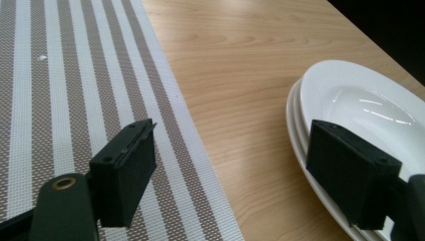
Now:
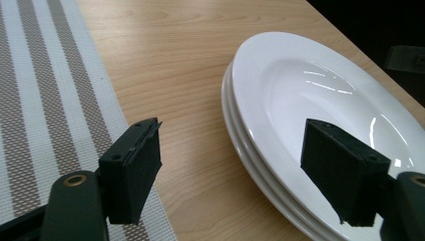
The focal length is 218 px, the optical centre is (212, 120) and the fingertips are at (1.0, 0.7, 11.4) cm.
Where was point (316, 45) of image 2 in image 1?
[376, 75]
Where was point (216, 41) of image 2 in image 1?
[269, 64]
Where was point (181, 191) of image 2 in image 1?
[248, 204]
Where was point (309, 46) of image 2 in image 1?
[369, 76]
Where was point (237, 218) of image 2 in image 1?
[299, 233]
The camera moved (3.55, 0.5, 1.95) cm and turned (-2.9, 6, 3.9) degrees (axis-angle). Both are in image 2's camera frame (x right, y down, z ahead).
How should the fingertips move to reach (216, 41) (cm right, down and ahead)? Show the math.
Match in image 1: (269, 64)
Lens distortion: small
With the camera's turn undone = (269, 64) rotated by (2.9, -6, -3.9) degrees = (242, 50)
Parallax in x = 242 - 216 = 26 px
Pixels from centre = 242 - 212 = 30 px
Depth = (focal length × move right - pixels from centre × move ahead) / parallax = (218 × 3.55 - 30 × 1.95) / 26 = (773.9 - 58.5) / 26 = 715.4 / 26 = 27.5 cm
Right of the camera = (x - centre x) × depth / focal length = (216 - 212) × 27.5 / 218 = 0.5 cm
Down from the camera = (y - centre y) × depth / focal length = (41 - 120) × 27.5 / 218 = -10.0 cm
Offset = (right, down, depth) - fingertips = (0.5, -10.0, 27.5) - (1.0, 0.7, 11.4) = (-0.5, -10.7, 16.1) cm
Would closing now pinch that exact spot? no
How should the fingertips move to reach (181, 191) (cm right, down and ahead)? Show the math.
Match in image 1: (248, 204)
Lens distortion: small
With the camera's turn undone = (248, 204) rotated by (2.9, -6, -3.9) degrees = (230, 189)
Parallax in x = 230 - 181 = 49 px
Pixels from centre = 230 - 212 = 18 px
Depth = (focal length × move right - pixels from centre × move ahead) / parallax = (218 × 3.55 - 18 × 1.95) / 49 = (773.9 - 35.1) / 49 = 738.8 / 49 = 15.1 cm
Right of the camera = (x - centre x) × depth / focal length = (181 - 212) × 15.1 / 218 = -2.1 cm
Down from the camera = (y - centre y) × depth / focal length = (191 - 120) × 15.1 / 218 = 4.9 cm
Offset = (right, down, depth) - fingertips = (-2.1, 4.9, 15.1) - (1.0, 0.7, 11.4) = (-3.1, 4.2, 3.7) cm
Would closing now pinch that exact spot? no
